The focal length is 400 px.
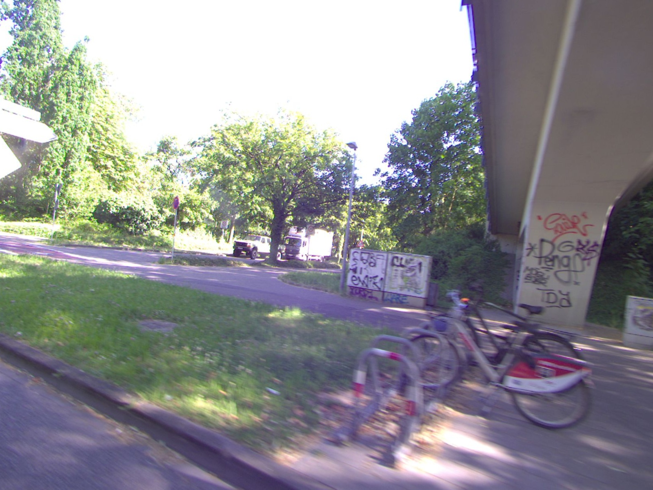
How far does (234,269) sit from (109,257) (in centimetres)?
558

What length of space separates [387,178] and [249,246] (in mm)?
15727

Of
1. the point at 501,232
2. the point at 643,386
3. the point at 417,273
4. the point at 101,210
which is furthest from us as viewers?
the point at 101,210

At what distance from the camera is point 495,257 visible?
64.0ft

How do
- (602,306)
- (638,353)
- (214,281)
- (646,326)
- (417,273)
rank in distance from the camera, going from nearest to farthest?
(638,353) → (646,326) → (417,273) → (214,281) → (602,306)

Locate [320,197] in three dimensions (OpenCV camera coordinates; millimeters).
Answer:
(-500, -3437, 30321)

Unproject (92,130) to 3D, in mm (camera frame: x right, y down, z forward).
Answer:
(-21541, -10146, 36567)

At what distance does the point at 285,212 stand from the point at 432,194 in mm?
9604

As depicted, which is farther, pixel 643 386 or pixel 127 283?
pixel 127 283

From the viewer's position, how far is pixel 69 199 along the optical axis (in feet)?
95.2

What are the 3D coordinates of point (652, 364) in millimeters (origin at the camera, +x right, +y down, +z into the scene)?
(5611, 1992, 7077)

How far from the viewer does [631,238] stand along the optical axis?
17004 millimetres

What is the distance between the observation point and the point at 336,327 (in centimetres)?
696

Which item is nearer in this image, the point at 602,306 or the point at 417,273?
the point at 417,273

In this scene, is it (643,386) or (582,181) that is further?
(582,181)

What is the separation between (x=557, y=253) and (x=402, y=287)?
3932mm

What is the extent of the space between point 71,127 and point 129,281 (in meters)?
25.0

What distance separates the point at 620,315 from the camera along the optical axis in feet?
42.5

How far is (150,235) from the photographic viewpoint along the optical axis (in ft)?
110

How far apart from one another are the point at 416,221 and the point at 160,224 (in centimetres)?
2393

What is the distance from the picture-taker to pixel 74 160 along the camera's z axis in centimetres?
2879

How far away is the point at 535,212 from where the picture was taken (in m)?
10.2

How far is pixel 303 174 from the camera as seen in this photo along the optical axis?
27243mm
